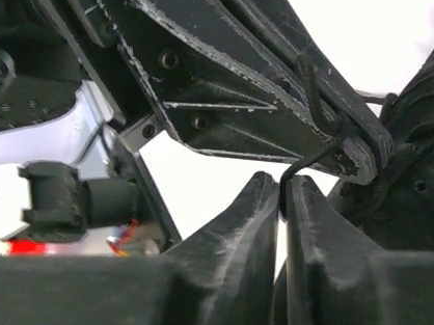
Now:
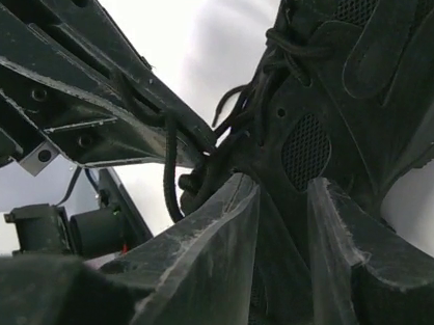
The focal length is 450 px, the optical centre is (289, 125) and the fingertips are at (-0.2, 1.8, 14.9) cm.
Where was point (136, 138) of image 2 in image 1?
[288, 134]
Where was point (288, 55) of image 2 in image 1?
out of view
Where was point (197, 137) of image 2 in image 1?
[380, 148]
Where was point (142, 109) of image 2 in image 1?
[320, 105]
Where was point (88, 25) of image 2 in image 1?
out of view
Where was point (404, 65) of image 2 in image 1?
out of view
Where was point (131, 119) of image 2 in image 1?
[305, 116]
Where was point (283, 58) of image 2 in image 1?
out of view
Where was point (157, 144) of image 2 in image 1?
[317, 146]
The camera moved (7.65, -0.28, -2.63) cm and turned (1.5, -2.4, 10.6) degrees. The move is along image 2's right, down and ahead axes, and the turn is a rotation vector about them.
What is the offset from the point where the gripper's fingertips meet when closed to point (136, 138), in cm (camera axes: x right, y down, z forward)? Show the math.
Same point in image 1: (288, 134)
Lens distortion: small
With the camera's turn undone = (288, 134) rotated by (-1.5, 2.4, -10.6) degrees = (310, 144)
Disparity in x = 310 - 136 = 174 px
Pixels from centre = 310 - 289 = 21 px
Depth = (focal length × move right - pixels from centre × move ahead) / disparity = (450 × 7.65 - 21 × (-2.63)) / 174 = (3442.5 - (-55.23)) / 174 = 3497.73 / 174 = 20.1 cm
Right of the camera = (x - centre x) × depth / focal length = (136 - 289) × 20.1 / 450 = -6.8 cm
Down from the camera = (y - centre y) × depth / focal length = (138 - 125) × 20.1 / 450 = 0.6 cm
Offset = (right, down, depth) - fingertips = (-6.8, 0.6, 20.1) - (-0.2, 1.8, 14.9) = (-6.6, -1.2, 5.2) cm
Between the fingers? no
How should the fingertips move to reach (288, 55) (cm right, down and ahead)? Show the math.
Same point in image 1: out of view, so can't triangulate
Estimated depth ≈ 17.2 cm
Right of the camera = (x - centre x) × depth / focal length = (288 - 289) × 17.2 / 450 = 0.0 cm
Down from the camera = (y - centre y) × depth / focal length = (55 - 125) × 17.2 / 450 = -2.7 cm
Offset = (right, down, depth) - fingertips = (0.0, -2.7, 17.2) - (-0.2, 1.8, 14.9) = (0.2, -4.5, 2.3) cm
Between the fingers? no
